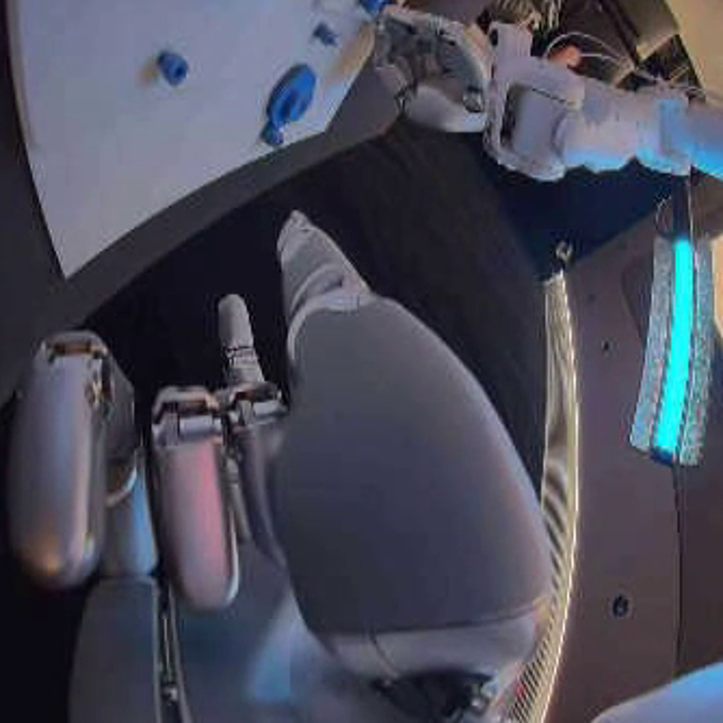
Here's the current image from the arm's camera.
The depth offset of the point at [319, 72] relative to the point at [109, 85] is 17.8 cm.
Looking through the camera, the point at [187, 228] is about 29.9 cm away.
The point at [68, 241] has a depth from the camera of 12.9 cm.
In this image, the depth of the point at [133, 275] is roughly 25.5 cm.
When the point at [91, 252] and the point at [234, 113] are compared by camera distance, the farther is the point at [234, 113].
The estimated distance from the point at [319, 72] to the point at [234, 113] is 12.0 cm.
The real-world distance between the point at [91, 252] and the point at [187, 228] is approximately 15.1 cm.
